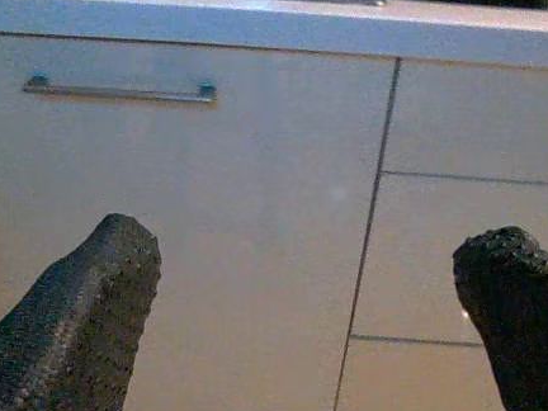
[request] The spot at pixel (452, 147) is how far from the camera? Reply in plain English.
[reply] In this image, the depth of the spot at pixel (452, 147) is roughly 22in.
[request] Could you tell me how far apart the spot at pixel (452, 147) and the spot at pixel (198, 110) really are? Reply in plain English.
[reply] The distance from the spot at pixel (452, 147) to the spot at pixel (198, 110) is 11in.
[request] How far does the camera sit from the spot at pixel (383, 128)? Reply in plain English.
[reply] The depth of the spot at pixel (383, 128) is 22in.
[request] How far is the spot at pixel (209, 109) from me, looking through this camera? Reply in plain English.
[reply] From where the picture was taken, the spot at pixel (209, 109) is about 21in away.
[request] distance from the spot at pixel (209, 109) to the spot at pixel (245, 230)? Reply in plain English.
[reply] The distance from the spot at pixel (209, 109) to the spot at pixel (245, 230) is 6in.
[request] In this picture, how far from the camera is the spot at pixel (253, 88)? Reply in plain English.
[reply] The spot at pixel (253, 88) is at a depth of 21in.
